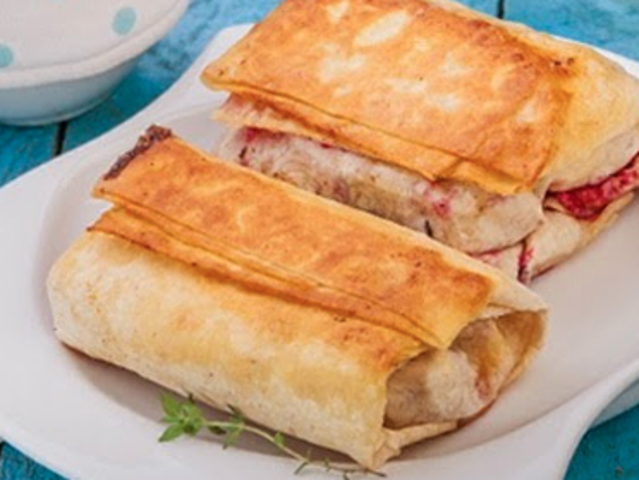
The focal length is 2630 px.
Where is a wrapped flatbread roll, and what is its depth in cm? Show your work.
Location: (289, 303)
Edges: (73, 245), (519, 372)
Apparent size = sqrt((519 - 73)**2 + (372 - 245)**2) = 464 px
Physical size ~ 10.6 cm
Distance = focal length * physical size / apparent size = 2630 * 10.6 / 464 = 60.1 cm
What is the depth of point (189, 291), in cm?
61.1
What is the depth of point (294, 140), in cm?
65.4
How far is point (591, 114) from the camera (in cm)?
63.5
